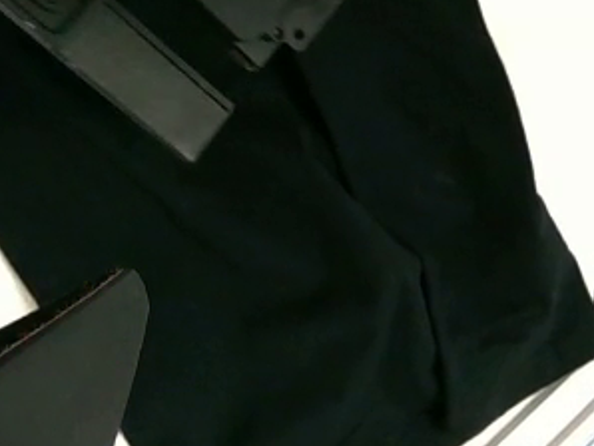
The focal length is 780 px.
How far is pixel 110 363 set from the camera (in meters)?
0.14

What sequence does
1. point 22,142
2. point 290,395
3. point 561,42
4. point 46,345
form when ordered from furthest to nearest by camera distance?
1. point 561,42
2. point 290,395
3. point 22,142
4. point 46,345

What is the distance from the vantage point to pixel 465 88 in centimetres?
37.7

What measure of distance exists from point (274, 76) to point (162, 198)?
0.236ft

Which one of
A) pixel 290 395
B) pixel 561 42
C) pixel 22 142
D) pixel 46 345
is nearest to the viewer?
pixel 46 345

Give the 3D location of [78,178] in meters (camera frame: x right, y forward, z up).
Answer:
(-0.085, 0.318, 0.018)

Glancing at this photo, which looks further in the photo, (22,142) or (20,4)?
(22,142)

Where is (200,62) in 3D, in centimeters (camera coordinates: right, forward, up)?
(-2.9, 24.3, 4.9)

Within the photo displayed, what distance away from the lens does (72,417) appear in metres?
0.12

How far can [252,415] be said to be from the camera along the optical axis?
35.5cm

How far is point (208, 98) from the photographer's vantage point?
9.65 inches

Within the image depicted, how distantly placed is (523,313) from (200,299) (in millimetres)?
163

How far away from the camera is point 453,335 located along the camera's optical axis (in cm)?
37.6

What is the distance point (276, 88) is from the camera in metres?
0.34

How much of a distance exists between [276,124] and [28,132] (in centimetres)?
9.9

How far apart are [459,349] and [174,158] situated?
164mm

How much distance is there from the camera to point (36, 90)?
1.011 ft

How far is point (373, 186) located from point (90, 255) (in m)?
0.13

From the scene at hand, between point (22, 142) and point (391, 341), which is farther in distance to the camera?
point (391, 341)

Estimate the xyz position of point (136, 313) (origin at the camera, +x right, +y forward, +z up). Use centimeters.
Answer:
(-3.0, 15.3, -1.7)

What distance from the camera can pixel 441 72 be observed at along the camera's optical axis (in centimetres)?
37.3

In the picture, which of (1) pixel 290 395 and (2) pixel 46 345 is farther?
(1) pixel 290 395

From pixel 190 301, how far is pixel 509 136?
174 mm
